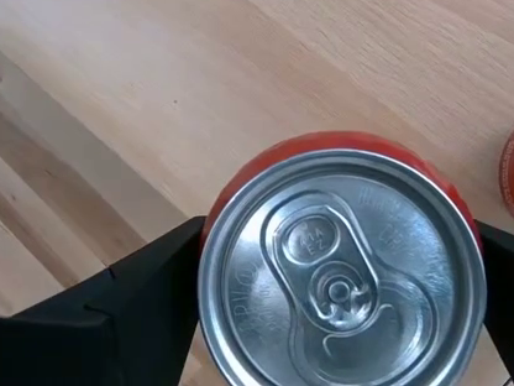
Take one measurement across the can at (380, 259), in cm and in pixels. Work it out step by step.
True size ≈ 5.1 cm
Opposite edges: (202, 259), (481, 259)
Size in pixels = 481 - 202 = 279 px
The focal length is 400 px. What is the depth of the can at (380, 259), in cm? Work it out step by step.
Distance from the camera = focal length × true size / size in pixels = 400 × 5.1 / 279 = 7.3 cm
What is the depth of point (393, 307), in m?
0.071
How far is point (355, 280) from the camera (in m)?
0.071
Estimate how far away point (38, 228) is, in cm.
37.8
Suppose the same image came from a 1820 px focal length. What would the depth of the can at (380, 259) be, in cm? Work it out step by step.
Distance from the camera = focal length × true size / size in pixels = 1820 × 5.1 / 279 = 33.3 cm
